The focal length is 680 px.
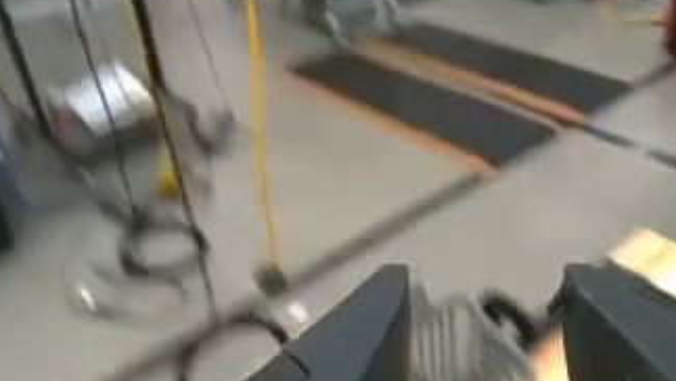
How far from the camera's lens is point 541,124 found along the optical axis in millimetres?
2762

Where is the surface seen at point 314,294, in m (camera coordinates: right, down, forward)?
(-0.062, 0.306, 2.033)

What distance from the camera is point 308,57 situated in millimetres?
3563

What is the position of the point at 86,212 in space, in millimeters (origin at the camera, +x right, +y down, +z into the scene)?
(-879, 77, 2525)

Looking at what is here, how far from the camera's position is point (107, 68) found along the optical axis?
3.063 meters

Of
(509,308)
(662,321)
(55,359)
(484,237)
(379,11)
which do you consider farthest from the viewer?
(379,11)

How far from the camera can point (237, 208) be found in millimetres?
2466

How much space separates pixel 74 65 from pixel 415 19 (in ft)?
5.967

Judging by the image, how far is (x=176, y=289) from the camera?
2.113 meters

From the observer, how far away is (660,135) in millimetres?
2610

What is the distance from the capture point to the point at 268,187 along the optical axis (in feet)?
8.376

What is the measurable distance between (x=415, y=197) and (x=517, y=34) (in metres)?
1.631

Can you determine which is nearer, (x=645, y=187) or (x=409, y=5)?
(x=645, y=187)

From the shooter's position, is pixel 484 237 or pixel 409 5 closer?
pixel 484 237

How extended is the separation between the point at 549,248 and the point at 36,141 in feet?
6.899

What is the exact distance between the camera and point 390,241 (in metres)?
2.211

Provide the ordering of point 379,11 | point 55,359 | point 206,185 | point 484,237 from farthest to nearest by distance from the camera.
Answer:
1. point 379,11
2. point 206,185
3. point 484,237
4. point 55,359

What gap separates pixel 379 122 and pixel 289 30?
4.135 feet

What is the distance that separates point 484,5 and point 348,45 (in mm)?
948

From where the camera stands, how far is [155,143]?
286.6 cm

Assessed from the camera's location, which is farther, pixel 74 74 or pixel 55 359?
pixel 74 74

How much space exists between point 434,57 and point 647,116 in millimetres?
1122

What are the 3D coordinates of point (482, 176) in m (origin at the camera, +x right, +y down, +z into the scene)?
(0.538, -0.051, 2.469)
